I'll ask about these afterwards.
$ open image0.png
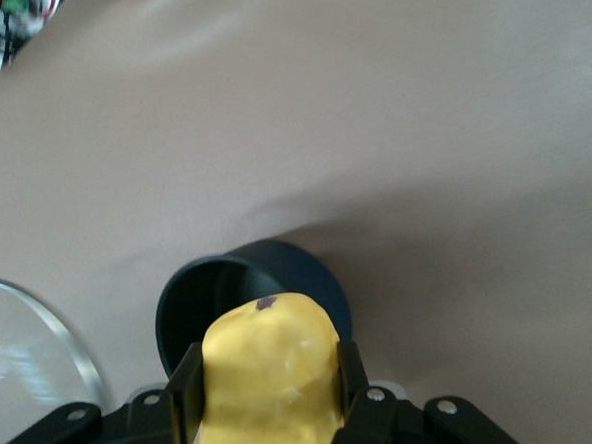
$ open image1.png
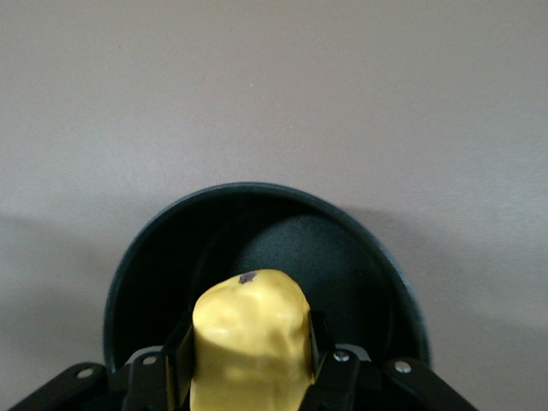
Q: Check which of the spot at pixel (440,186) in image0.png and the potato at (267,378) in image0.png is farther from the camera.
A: The spot at pixel (440,186) in image0.png.
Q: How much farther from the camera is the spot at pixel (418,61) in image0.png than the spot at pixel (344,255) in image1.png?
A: 7.1 centimetres.
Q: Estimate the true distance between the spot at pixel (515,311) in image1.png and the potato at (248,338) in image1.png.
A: About 17.3 centimetres.
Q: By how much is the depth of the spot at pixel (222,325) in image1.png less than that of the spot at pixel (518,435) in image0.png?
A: 17.8 centimetres.
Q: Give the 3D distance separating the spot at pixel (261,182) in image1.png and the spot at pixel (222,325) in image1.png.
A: About 12.9 centimetres.
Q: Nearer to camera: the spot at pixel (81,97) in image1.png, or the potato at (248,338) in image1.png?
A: The potato at (248,338) in image1.png.
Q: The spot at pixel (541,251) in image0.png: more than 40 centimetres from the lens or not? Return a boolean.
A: False
